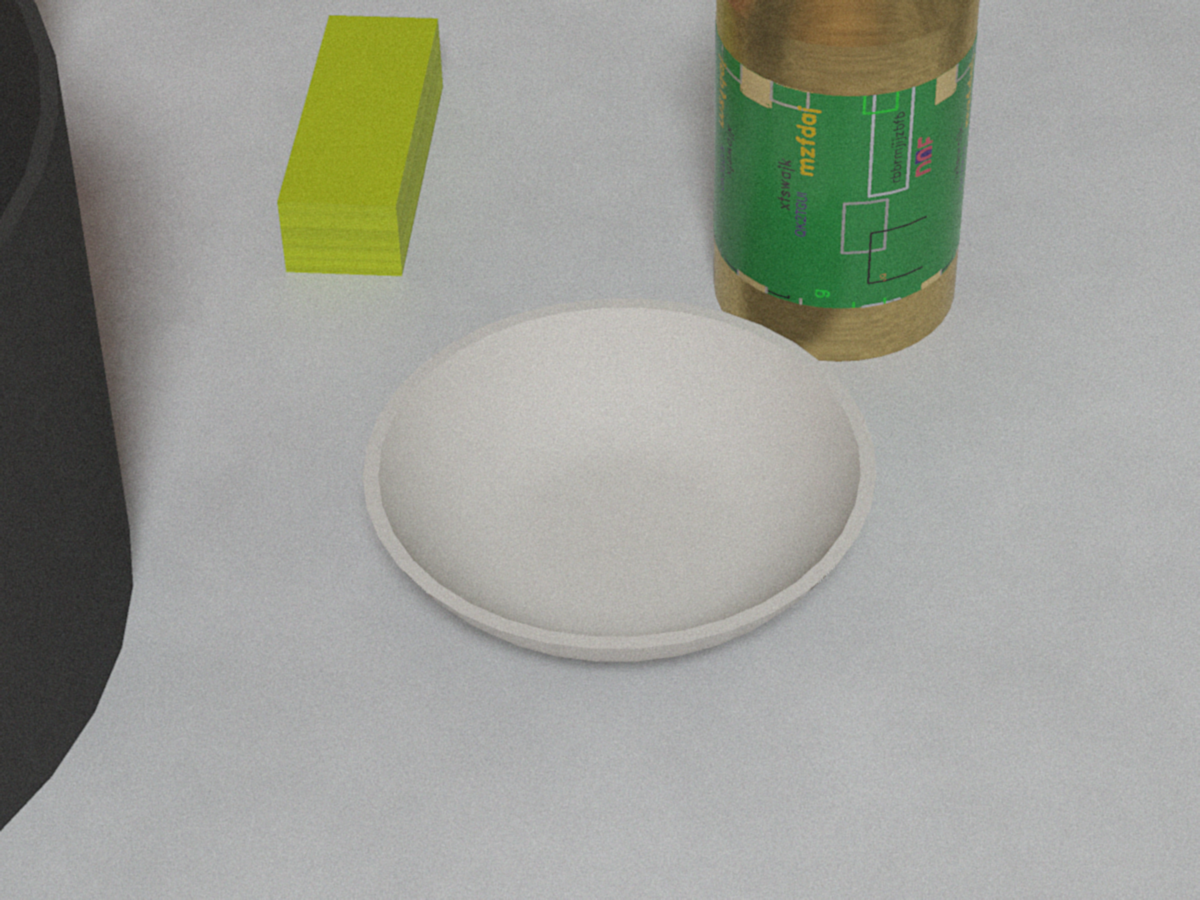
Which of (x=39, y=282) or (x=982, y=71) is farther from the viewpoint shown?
(x=982, y=71)

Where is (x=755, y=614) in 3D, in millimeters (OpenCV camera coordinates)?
(29, 30, 501)

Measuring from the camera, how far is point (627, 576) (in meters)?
0.538

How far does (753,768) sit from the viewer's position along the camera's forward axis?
50.6 cm

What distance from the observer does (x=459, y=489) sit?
55.1cm

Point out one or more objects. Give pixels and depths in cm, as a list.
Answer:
- block (361, 146): 61.7 cm

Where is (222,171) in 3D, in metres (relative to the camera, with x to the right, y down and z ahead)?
(-0.089, -0.066, 0.645)

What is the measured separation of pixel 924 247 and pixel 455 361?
103 mm

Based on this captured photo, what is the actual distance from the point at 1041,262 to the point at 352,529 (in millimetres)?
171

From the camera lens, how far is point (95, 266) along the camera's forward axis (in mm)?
620

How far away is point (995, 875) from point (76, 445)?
0.181 meters

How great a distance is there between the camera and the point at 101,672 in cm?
52.1

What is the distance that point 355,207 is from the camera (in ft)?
1.976

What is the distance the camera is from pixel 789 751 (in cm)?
50.9

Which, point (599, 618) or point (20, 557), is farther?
point (599, 618)

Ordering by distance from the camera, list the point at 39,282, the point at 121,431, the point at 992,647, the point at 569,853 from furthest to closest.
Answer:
1. the point at 121,431
2. the point at 992,647
3. the point at 569,853
4. the point at 39,282

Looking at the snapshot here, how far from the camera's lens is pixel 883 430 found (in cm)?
57.3
